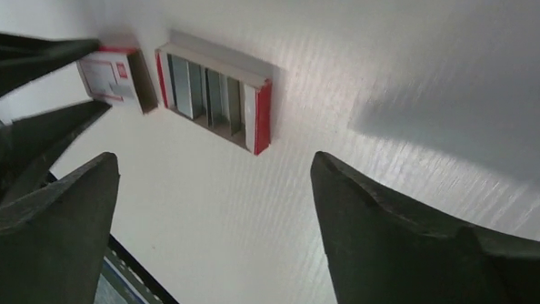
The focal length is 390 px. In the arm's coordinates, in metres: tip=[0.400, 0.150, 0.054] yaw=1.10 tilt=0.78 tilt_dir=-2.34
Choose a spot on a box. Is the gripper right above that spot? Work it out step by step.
Box: pixel (214, 78)
Going straight down, the gripper lands at: (282, 108)
Error right in the picture ≈ -0.035 m
Error up in the picture ≈ 0.002 m
Picture right, in the arm's axes = (cos(yaw), sin(yaw)) = (cos(1.10), sin(1.10)) = (0.454, 0.891)
Picture up, in the arm's axes = (-sin(yaw), cos(yaw)) = (-0.891, 0.454)
Move = error right * picture right + error up * picture up = -0.035 * (0.454, 0.891) + 0.002 * (-0.891, 0.454) = (-0.018, -0.030) m
Goal = tip + move = (0.400, 0.150) + (-0.018, -0.030) = (0.382, 0.120) m
Distance to move = sqrt((-0.018)^2 + (-0.030)^2) = 0.035 m
Lined up (within 0.02 m)? 0.035 >= 0.02, so no
